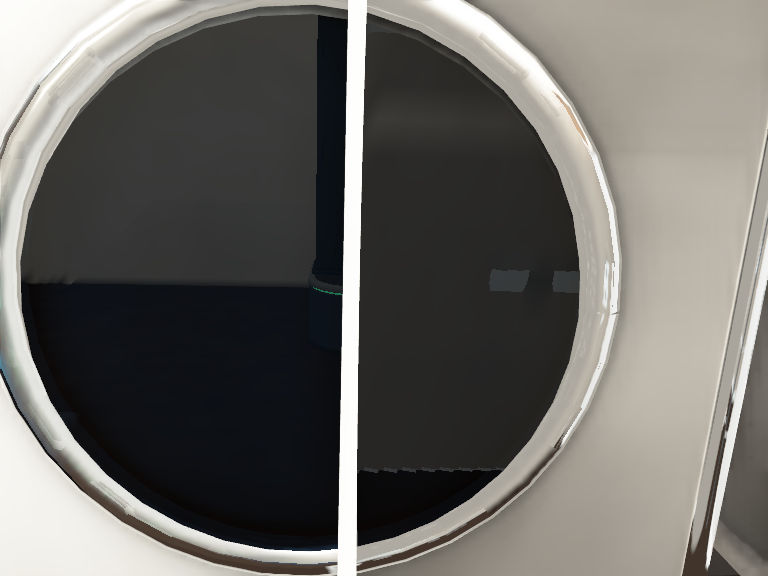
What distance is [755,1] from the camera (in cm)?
36.2

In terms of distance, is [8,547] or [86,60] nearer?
[86,60]

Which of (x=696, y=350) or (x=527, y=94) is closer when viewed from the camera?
(x=527, y=94)

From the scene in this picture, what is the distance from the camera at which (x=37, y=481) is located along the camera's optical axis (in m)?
0.406

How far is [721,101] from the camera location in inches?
14.80

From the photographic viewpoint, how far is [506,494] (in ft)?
1.316

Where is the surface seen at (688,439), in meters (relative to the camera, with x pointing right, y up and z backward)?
(0.244, -0.121, -0.437)

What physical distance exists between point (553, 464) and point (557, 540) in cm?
7.1

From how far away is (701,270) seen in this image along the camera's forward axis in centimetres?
40.4

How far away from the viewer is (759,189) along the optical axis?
0.577 meters

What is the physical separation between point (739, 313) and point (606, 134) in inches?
14.08

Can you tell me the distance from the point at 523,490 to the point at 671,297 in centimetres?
18.1

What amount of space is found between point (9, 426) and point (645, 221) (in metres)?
0.481

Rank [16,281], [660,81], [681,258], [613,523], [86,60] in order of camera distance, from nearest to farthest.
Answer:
[86,60] → [16,281] → [660,81] → [681,258] → [613,523]

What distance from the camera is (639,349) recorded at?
16.36 inches

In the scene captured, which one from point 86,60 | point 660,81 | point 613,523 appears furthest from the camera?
point 613,523

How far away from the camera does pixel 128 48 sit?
31.8 cm

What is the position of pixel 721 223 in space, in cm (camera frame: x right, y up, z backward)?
(24.5, 4.7, -39.7)

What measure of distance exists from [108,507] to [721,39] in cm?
52.6

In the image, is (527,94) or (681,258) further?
(681,258)

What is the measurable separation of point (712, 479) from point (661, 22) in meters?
0.536

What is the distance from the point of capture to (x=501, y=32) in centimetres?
32.8

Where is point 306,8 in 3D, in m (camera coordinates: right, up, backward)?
(-0.049, 0.176, -0.344)
